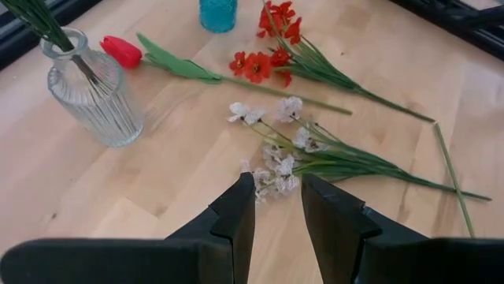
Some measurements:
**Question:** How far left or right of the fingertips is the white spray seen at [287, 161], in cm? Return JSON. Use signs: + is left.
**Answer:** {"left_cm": -2.5}

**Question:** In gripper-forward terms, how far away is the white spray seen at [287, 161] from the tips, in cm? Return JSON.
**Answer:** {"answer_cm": 15.6}

